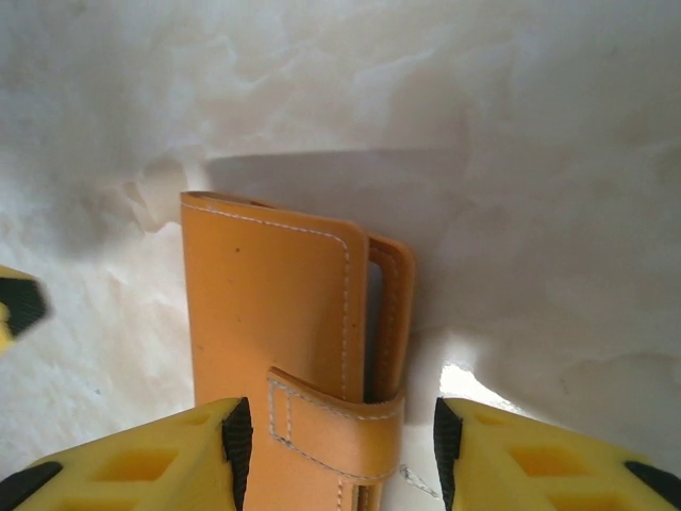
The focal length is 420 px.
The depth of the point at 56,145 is 19 cm.
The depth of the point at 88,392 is 23 cm.
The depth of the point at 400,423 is 10 cm.
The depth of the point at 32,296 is 14 cm.
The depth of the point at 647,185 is 8 cm.
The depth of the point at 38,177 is 20 cm.
